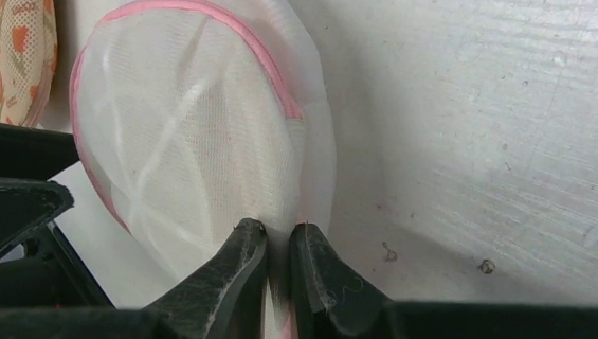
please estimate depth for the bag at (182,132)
Relative to the camera, the bag at (182,132) sits at a depth of 15.4 cm.
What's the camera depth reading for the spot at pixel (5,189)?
The spot at pixel (5,189) sits 20.4 cm from the camera.
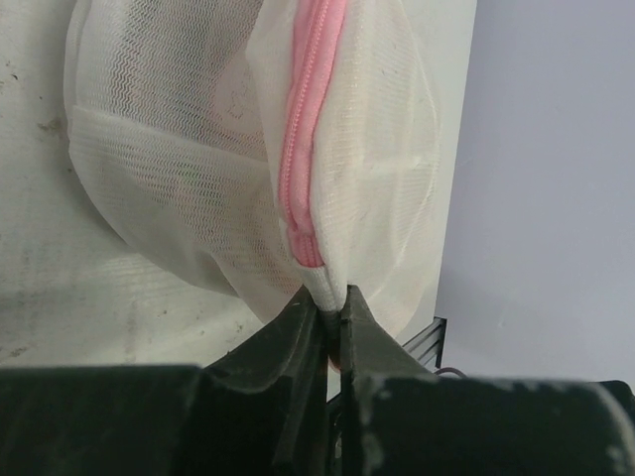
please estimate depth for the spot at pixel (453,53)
Relative to the camera, the spot at pixel (453,53) sits at a depth of 58.1 cm.
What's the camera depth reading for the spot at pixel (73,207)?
The spot at pixel (73,207) sits 18.2 cm from the camera.
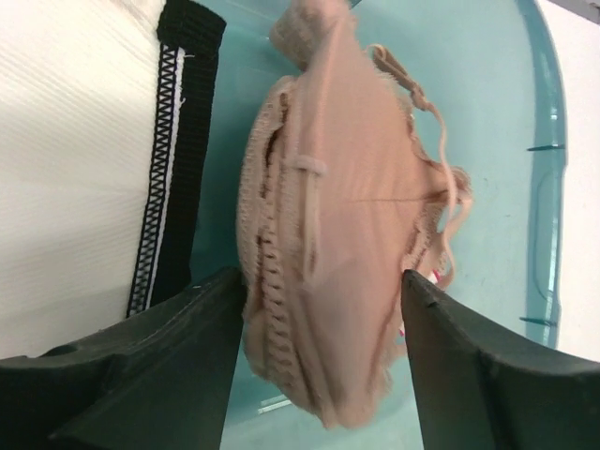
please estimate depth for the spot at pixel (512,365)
Relative to the camera, the spot at pixel (512,365) sits at a depth of 5.9 cm.
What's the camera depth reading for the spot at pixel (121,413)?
The spot at pixel (121,413) sits 6.7 cm from the camera.
